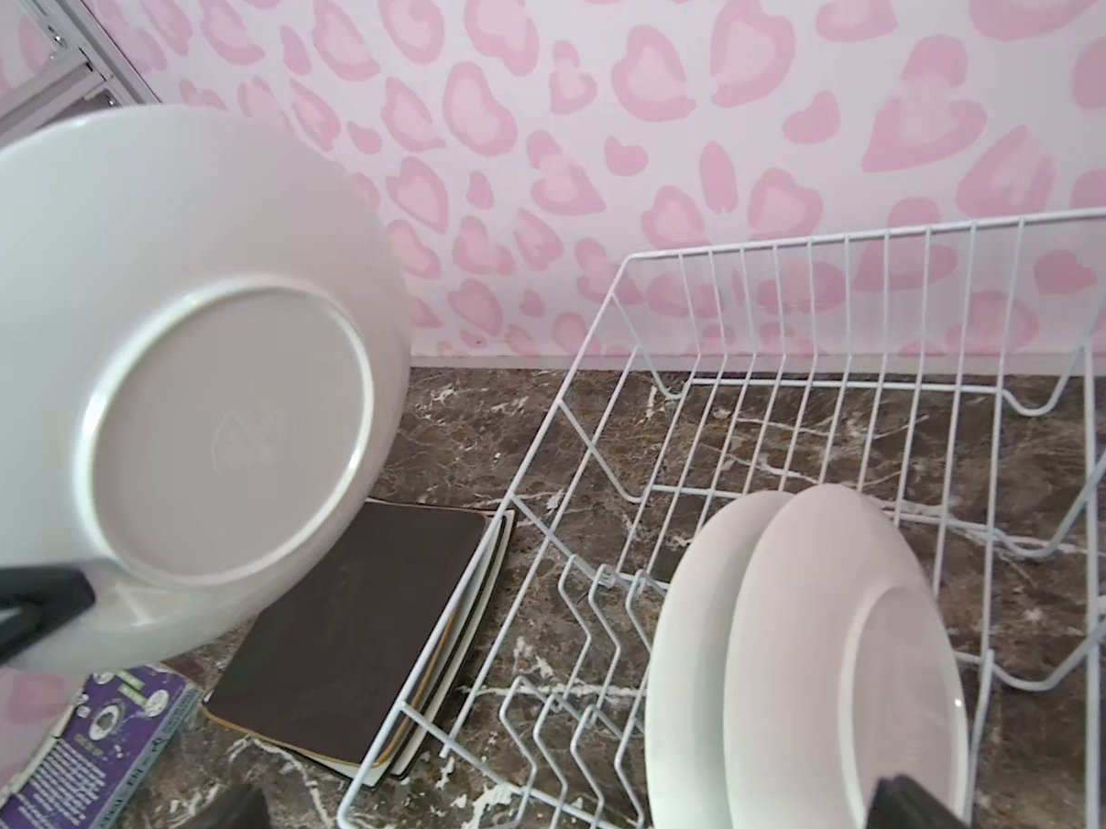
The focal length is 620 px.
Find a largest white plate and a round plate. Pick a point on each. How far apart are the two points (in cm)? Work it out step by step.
Largest white plate: at (126, 356), depth ≈ 17.4 cm
Round plate: at (689, 654), depth ≈ 23.6 cm
Offset in the image plane ≈ 19.8 cm
Depth offset = 23.6 − 17.4 = 6.2 cm
Total distance = √(offset in the image plane² + depth offset²) = √(19.8² + 6.2²) = 20.7 cm
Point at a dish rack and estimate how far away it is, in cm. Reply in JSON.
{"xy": [774, 364], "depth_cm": 55.5}
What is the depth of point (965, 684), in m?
0.351
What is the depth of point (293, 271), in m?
0.209
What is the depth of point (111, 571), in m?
0.198
